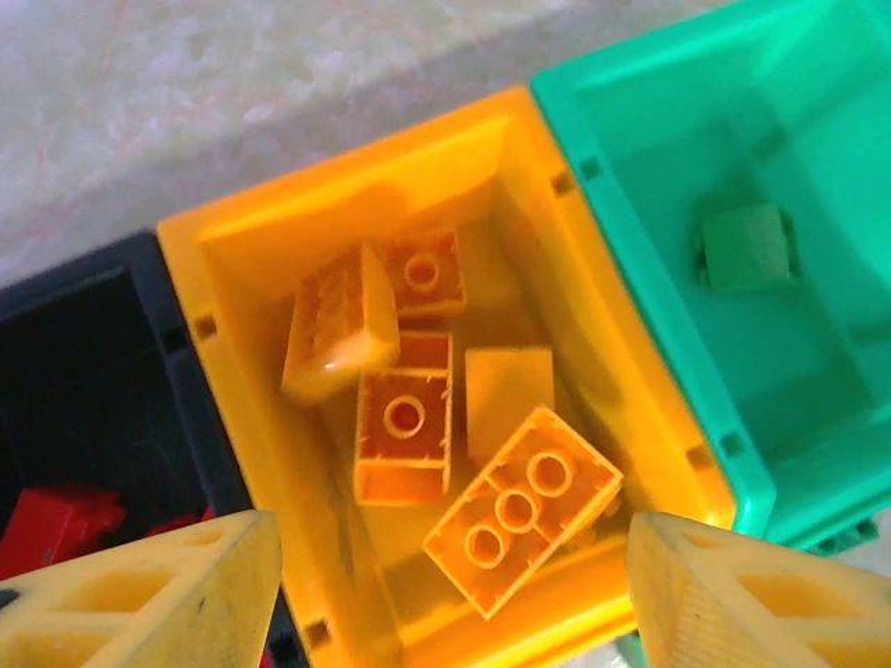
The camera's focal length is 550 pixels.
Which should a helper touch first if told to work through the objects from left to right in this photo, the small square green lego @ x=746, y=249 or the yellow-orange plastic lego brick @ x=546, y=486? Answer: The yellow-orange plastic lego brick
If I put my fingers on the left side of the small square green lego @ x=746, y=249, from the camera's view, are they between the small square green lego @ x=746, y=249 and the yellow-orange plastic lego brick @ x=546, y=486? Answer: Yes
